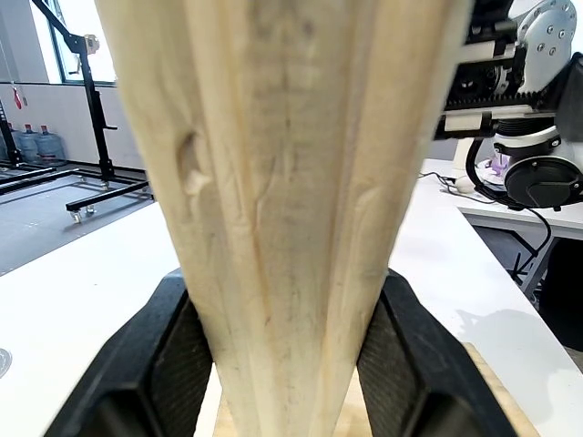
Which is closer to the camera if you compare the surface at [222, 372] and the surface at [517, 338]?
In the depth comparison of the surface at [222, 372] and the surface at [517, 338], the closer one is the surface at [222, 372].
How far is it from the surface at [222, 372] over to the surface at [42, 292] (centimetres)?
Going straight from the surface at [222, 372] to the surface at [42, 292] covers 40.4 cm.
The surface at [42, 292] or the surface at [534, 49]: which one is nearer the camera?
Of the surface at [42, 292] and the surface at [534, 49], the shallower in depth is the surface at [534, 49].
Say which is nearer to the lens: the surface at [492, 58] or the surface at [117, 301].
Looking at the surface at [492, 58] and the surface at [117, 301], the camera sits closer to the surface at [492, 58].
Please tell me the depth of the surface at [502, 336] as seen from the camera. Answer in centimetres.
The surface at [502, 336] lies at roughly 32.8 cm from the camera.
Distance, the surface at [517, 338] to the surface at [117, 301] (centimetres)?
Measured point to point, the surface at [517, 338] and the surface at [117, 301] are 48.6 cm apart.
